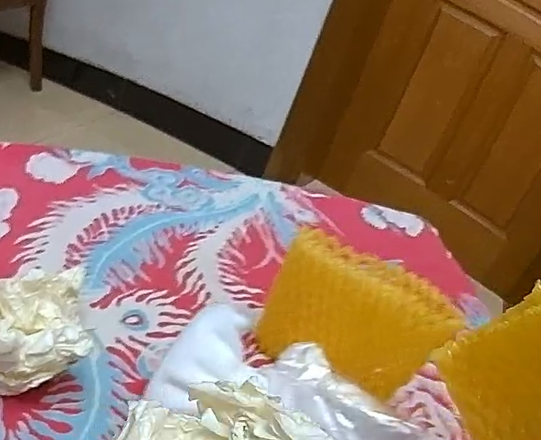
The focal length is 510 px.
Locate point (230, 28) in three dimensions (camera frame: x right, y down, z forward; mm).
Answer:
(-108, -594, 1486)

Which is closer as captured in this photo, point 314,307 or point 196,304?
point 314,307

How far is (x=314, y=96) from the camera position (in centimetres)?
144.4

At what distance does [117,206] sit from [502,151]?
56.03 inches

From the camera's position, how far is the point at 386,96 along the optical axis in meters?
1.571

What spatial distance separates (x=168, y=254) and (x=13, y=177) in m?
0.125

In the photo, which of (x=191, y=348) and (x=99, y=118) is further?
(x=99, y=118)

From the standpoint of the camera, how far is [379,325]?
213 millimetres

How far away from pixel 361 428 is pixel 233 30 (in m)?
1.454

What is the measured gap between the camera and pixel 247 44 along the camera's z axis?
1490mm

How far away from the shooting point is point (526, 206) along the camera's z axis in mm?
1488

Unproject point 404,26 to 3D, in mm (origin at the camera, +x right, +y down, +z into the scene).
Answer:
(416, -610, 1464)

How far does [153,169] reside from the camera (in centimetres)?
38.0

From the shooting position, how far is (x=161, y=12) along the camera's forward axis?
154.6 cm

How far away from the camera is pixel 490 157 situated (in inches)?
58.72

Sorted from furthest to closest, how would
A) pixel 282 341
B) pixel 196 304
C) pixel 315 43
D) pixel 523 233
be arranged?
pixel 523 233 → pixel 315 43 → pixel 196 304 → pixel 282 341

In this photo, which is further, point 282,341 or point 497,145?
point 497,145

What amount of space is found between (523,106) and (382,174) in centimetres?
52.4

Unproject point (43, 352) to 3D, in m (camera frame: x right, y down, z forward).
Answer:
(-0.084, 0.047, 0.170)

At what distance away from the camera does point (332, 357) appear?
0.227 metres

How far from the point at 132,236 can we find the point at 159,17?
1.456 m

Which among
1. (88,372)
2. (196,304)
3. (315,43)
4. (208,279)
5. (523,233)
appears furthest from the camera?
(523,233)

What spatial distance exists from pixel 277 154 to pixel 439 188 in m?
0.534
